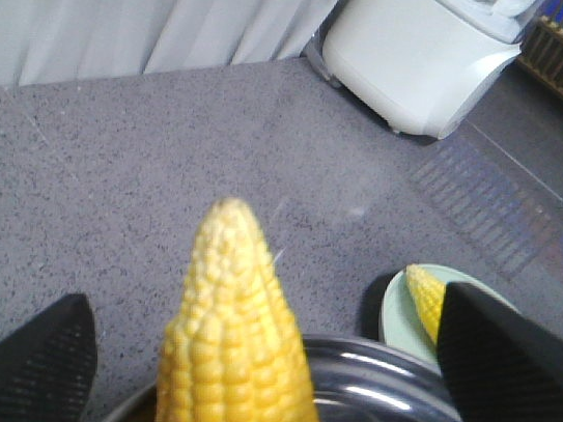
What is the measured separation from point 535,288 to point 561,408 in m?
0.556

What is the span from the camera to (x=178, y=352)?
127mm

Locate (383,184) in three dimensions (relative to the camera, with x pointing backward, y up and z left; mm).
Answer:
(-568, 30, -112)

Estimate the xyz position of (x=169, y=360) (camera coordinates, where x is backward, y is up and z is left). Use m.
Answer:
(-0.129, -0.037, 0.028)

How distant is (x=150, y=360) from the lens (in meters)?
0.297

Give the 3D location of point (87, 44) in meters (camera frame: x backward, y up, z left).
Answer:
(-0.413, 0.137, 0.159)

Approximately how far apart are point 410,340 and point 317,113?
299 mm

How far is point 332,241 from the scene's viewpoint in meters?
0.456

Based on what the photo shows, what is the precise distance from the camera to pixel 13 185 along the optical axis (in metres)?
0.328

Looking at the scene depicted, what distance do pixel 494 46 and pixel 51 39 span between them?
457mm

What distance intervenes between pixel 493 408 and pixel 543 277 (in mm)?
575

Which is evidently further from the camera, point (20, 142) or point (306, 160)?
point (306, 160)

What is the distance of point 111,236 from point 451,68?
0.432 meters

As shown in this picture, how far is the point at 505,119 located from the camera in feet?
3.048

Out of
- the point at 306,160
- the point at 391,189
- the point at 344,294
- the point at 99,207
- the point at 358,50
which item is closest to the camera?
the point at 99,207

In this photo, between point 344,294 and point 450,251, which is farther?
point 450,251

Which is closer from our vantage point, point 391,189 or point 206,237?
point 206,237

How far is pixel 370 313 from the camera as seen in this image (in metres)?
0.417

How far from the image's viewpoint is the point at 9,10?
1.155 feet

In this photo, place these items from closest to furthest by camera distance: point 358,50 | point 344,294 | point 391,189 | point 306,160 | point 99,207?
point 99,207, point 344,294, point 306,160, point 391,189, point 358,50

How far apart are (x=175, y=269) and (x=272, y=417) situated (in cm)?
23.6

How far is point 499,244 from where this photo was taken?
0.606 meters

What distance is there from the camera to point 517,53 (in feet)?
2.038
